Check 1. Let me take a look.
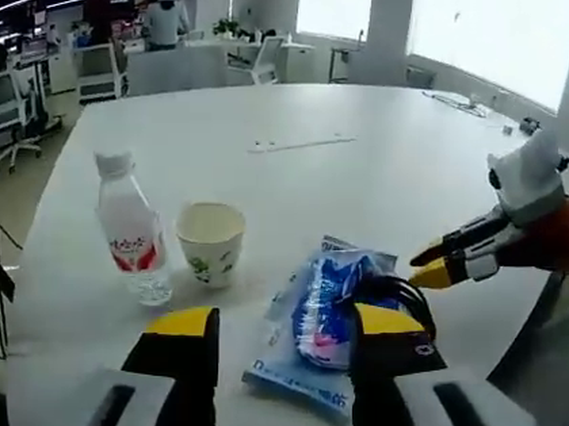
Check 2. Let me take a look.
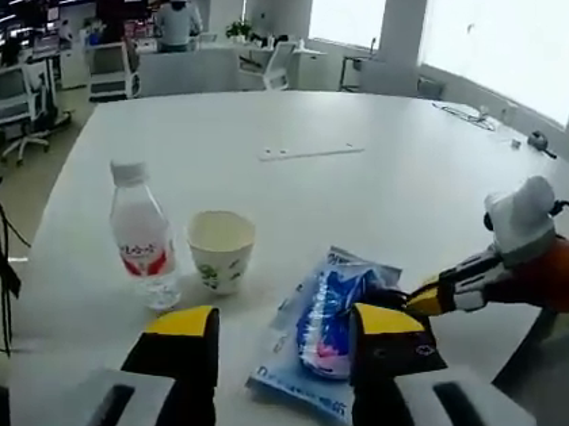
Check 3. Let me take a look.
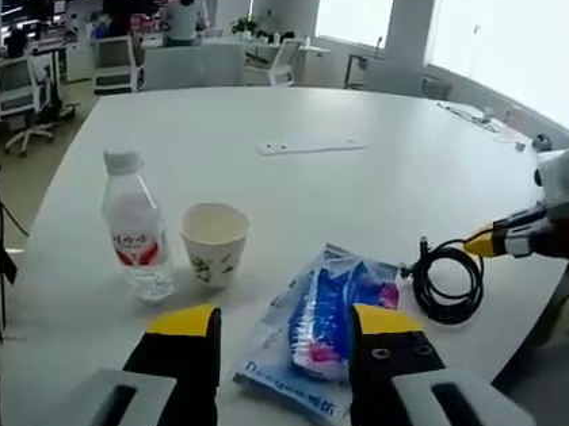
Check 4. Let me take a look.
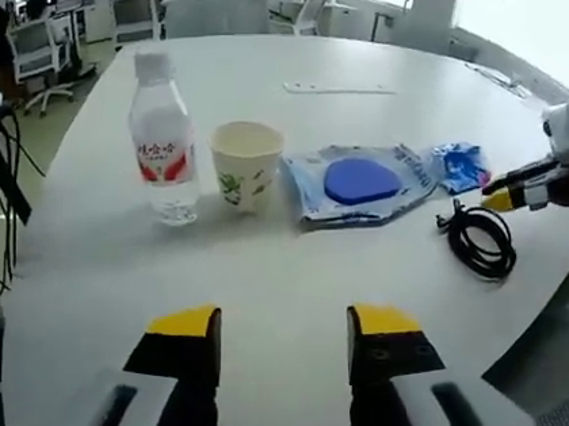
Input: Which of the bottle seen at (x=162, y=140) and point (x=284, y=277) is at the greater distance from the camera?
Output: point (x=284, y=277)
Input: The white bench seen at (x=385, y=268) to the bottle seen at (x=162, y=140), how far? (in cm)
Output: 24
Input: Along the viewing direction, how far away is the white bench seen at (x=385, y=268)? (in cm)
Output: 27
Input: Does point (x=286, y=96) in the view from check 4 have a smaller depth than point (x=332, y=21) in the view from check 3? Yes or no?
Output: Yes
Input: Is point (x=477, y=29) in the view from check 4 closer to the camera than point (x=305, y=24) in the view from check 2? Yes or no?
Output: Yes
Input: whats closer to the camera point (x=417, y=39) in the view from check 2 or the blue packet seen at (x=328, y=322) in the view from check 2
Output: blue packet seen at (x=328, y=322) in the view from check 2
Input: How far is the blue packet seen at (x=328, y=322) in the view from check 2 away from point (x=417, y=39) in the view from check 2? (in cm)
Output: 312
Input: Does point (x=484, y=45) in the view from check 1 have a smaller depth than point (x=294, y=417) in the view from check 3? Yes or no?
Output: No
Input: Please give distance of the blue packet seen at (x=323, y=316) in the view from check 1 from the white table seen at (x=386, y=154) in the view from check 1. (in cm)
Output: 49
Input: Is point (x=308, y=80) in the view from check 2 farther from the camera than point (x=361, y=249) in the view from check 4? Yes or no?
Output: Yes
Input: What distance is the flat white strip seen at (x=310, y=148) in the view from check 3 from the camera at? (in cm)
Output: 65
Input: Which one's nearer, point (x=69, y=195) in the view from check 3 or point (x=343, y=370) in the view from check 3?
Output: point (x=343, y=370) in the view from check 3
